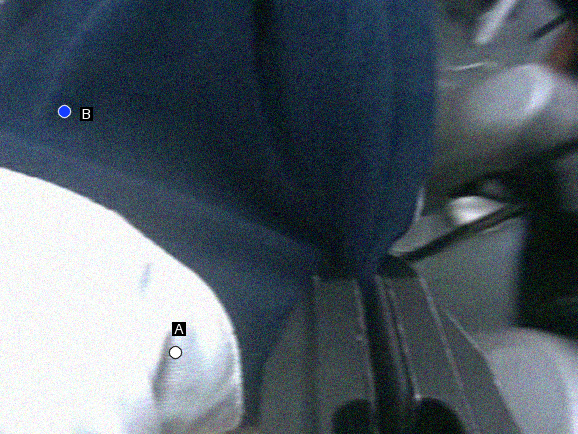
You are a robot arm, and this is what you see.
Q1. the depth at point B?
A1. Roughly 10.4 cm

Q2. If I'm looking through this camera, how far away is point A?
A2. Roughly 8.2 cm

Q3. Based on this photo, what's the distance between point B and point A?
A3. Roughly 6.3 cm

